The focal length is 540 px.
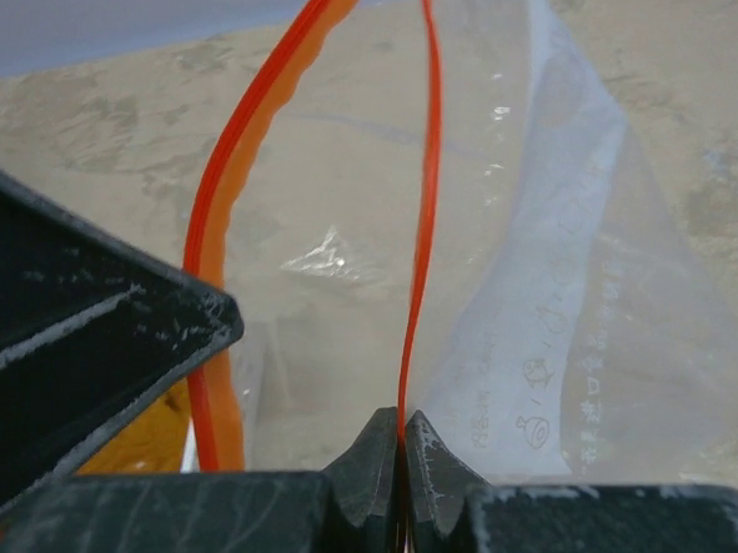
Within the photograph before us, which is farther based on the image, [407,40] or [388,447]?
[407,40]

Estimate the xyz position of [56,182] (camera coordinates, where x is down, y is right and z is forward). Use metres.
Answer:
(-0.091, -0.303, 0.550)

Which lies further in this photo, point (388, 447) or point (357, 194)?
point (357, 194)

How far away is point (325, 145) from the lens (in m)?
0.479

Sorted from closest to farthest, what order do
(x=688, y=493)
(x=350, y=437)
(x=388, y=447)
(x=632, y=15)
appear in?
1. (x=688, y=493)
2. (x=388, y=447)
3. (x=350, y=437)
4. (x=632, y=15)

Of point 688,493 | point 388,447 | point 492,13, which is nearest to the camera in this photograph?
point 688,493

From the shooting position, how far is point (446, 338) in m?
0.354

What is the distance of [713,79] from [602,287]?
8.14 inches

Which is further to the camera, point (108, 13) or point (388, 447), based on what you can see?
point (108, 13)

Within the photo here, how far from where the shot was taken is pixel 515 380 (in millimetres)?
328

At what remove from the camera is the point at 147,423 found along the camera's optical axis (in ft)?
0.998

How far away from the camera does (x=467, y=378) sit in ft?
1.096

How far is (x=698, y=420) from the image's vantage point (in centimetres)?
29.4

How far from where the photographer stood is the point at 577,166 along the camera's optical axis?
0.398m

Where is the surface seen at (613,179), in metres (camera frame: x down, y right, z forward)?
(-0.071, 0.179, 0.385)

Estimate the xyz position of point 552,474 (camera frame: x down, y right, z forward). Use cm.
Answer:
(11.3, 10.5, 29.9)

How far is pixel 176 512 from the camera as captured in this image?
33mm

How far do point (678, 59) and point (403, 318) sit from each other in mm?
310

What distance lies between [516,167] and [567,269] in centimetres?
9.6

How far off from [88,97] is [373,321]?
44.0cm

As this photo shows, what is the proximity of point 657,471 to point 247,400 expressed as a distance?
0.260 metres

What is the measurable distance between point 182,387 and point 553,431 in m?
0.221

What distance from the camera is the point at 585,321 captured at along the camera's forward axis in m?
0.339
